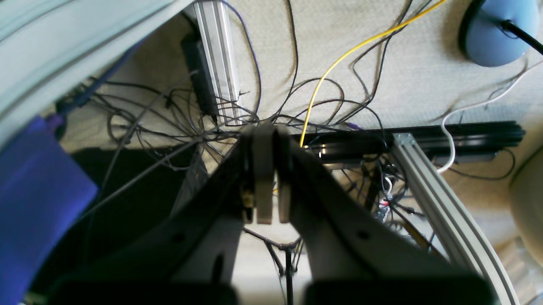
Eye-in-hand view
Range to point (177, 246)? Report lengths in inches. Estimated at 2.2 inches.
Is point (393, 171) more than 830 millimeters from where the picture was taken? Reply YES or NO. NO
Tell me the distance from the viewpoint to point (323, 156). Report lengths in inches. Looks like 27.0 inches.
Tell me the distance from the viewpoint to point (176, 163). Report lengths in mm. Depth: 699 millimeters.
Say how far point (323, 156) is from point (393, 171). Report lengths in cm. Roughly 20.4 centimeters.
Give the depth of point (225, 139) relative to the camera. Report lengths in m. 0.696 meters from the camera.
